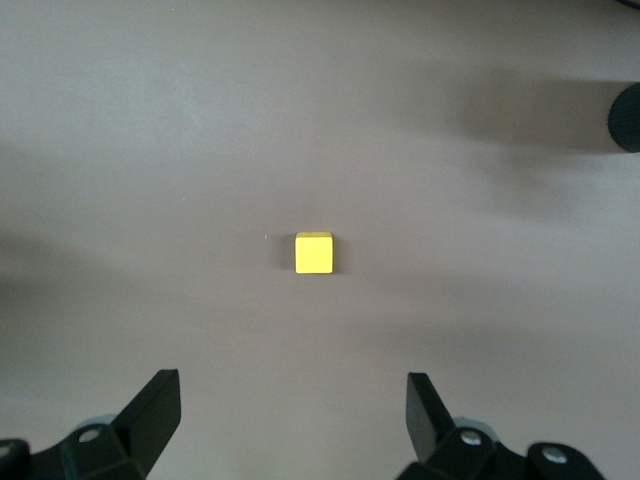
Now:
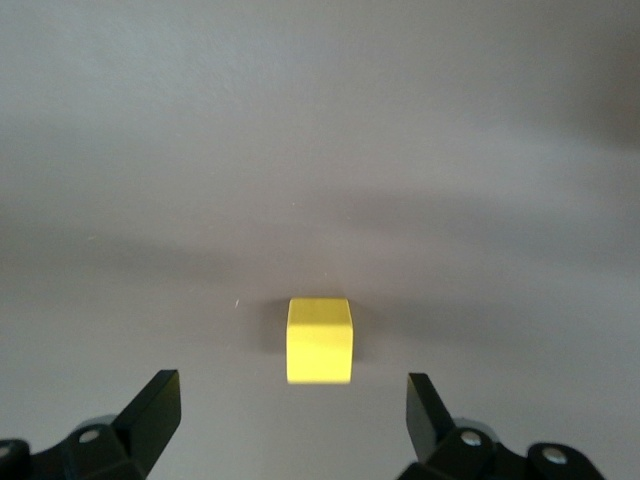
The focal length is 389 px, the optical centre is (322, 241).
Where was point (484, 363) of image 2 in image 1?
[416, 274]
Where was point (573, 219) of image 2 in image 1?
[458, 181]
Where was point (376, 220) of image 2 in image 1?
[345, 184]
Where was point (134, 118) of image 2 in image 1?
[213, 130]
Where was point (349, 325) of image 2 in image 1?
[330, 237]
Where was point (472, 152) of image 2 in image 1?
[396, 144]
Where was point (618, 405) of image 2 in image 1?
[504, 302]
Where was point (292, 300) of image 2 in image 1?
[298, 233]
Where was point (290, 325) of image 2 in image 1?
[297, 237]
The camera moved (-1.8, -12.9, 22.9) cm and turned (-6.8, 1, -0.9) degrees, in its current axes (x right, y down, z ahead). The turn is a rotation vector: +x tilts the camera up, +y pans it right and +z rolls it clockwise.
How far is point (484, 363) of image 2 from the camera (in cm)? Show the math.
In image 1: (416, 274)
Lens distortion: small
With the camera's turn undone = (416, 274) rotated by (6.8, -1, 0.9) degrees = (408, 229)
Disparity in y = 229 - 363 = -134 px
Pixels from centre = 229 - 241 = -12 px
Depth = (focal length * move down - pixels from centre * move ahead) / disparity = (389 * (-12.9) - (-12) * 22.9) / (-134) = (-5018.1 - (-274.8)) / (-134) = -4743.3 / (-134) = 35.4 cm
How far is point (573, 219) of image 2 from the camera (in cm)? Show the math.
In image 1: (458, 181)
Lens distortion: small
With the camera's turn undone = (458, 181) rotated by (6.8, -1, 0.9) degrees = (455, 135)
Disparity in x = 455 - 573 = -118 px
Pixels from centre = 455 - 322 = 133 px
Depth = (focal length * move right - pixels from centre * move ahead) / disparity = (389 * (-1.8) - 133 * 22.9) / (-118) = (-700.2 - 3045.7) / (-118) = -3745.9 / (-118) = 31.7 cm
